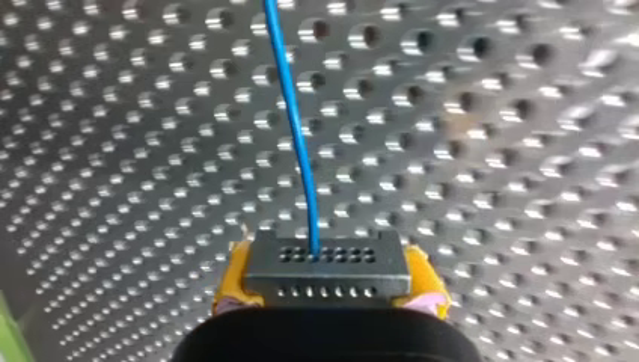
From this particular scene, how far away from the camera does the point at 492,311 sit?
22.1 centimetres

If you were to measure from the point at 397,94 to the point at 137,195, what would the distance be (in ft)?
0.526

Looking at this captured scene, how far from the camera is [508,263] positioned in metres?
0.204

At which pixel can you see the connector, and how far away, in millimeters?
(327, 264), 115 millimeters

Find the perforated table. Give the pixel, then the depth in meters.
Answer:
[490, 151], 0.179 meters

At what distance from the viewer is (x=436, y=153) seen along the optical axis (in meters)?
0.186

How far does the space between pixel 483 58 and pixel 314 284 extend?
4.12 inches

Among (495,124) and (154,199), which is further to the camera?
(154,199)

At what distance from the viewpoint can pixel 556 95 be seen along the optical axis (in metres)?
0.161

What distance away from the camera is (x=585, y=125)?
16.4cm

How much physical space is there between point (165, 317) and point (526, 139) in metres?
0.257

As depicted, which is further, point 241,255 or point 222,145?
point 222,145

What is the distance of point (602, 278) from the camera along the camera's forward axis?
19.4 cm

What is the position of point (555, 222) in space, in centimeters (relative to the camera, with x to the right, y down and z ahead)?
(9.6, 1.2, 18.7)

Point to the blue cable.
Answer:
(294, 128)

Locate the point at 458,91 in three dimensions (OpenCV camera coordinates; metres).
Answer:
(0.052, -0.038, 0.170)

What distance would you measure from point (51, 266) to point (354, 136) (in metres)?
0.250

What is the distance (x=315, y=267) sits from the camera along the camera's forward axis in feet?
0.374

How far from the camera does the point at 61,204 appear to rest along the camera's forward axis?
0.283m

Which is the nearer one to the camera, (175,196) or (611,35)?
(611,35)
